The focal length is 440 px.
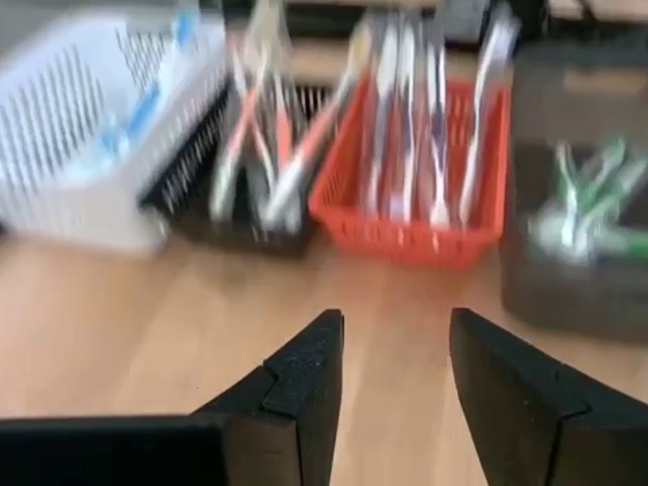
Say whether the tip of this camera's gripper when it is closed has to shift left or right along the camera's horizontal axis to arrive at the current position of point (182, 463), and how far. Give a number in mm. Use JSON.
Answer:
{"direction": "left", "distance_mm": 29}

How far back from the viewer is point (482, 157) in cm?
29.1

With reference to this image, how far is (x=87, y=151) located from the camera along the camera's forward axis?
40.0 centimetres

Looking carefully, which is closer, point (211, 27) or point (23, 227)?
point (23, 227)

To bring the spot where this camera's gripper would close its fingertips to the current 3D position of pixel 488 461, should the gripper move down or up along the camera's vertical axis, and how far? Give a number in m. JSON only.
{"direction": "down", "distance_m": 0.022}

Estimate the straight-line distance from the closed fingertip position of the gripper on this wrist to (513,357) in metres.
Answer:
0.037

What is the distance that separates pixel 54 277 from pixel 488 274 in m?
0.303

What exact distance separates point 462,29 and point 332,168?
26.5 cm

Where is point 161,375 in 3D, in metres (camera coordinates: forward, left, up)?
(0.267, 0.097, -0.080)

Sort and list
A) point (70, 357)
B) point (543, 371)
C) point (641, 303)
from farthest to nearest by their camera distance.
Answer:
point (70, 357) > point (641, 303) > point (543, 371)

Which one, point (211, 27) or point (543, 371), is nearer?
point (543, 371)

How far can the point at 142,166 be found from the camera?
281mm

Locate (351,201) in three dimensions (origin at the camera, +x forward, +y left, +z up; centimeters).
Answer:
(30.9, -2.0, 2.9)

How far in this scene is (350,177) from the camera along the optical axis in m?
0.309

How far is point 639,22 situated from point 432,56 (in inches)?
10.70

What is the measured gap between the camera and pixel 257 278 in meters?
0.302

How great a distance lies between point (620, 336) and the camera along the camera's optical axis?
0.235 metres

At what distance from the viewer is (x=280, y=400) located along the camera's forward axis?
64 millimetres

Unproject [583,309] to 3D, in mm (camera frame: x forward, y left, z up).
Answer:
(221, -138, -35)

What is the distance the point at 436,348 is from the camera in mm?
257

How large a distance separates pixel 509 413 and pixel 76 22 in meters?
0.447

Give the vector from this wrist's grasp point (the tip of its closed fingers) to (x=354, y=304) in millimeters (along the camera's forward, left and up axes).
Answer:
(173, -3, -20)

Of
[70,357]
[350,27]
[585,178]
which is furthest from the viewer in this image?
[350,27]

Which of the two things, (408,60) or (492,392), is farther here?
(408,60)

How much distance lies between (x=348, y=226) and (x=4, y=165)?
270mm

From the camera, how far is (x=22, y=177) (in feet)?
0.863

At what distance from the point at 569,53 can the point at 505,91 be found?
52mm
